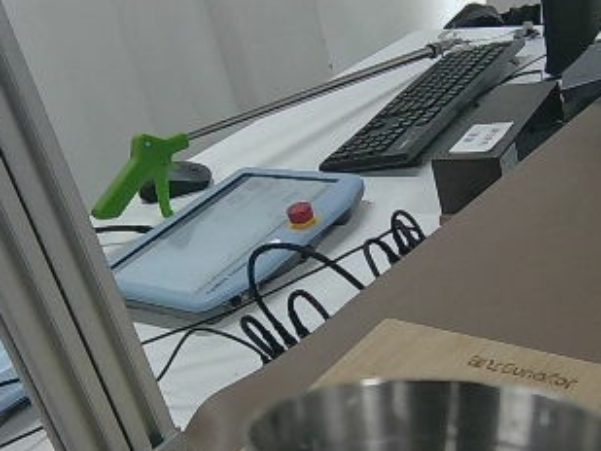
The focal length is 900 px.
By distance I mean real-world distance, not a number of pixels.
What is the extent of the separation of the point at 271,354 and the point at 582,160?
331 mm

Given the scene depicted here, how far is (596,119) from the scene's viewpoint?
0.876 metres

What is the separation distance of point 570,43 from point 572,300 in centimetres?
43.0

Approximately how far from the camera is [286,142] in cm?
137.1

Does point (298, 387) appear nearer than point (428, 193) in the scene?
Yes

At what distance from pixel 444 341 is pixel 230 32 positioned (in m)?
2.141

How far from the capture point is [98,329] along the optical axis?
501 mm

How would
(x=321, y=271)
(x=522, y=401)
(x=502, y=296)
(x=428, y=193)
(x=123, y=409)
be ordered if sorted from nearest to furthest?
(x=522, y=401), (x=123, y=409), (x=502, y=296), (x=321, y=271), (x=428, y=193)

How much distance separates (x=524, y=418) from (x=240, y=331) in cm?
70.7

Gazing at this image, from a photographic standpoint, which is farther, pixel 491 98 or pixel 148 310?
pixel 491 98

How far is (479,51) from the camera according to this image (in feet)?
4.773

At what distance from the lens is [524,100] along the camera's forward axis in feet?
3.566

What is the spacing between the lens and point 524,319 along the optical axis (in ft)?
1.962

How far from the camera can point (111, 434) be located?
509 mm

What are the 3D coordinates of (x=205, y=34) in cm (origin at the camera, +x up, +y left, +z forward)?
(54.8, 27.1, 263.6)

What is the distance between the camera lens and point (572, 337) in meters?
0.568

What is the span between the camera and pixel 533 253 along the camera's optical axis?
67.5 cm

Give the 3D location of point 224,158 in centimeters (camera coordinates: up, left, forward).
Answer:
(10.1, 11.4, 138.3)

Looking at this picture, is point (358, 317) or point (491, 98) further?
point (491, 98)

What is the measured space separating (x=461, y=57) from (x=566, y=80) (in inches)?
12.74

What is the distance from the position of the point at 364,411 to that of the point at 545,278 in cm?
46.7

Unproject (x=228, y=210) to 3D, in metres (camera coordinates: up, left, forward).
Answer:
(0.018, 0.087, 1.111)

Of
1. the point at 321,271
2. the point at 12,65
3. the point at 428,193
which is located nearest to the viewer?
the point at 12,65
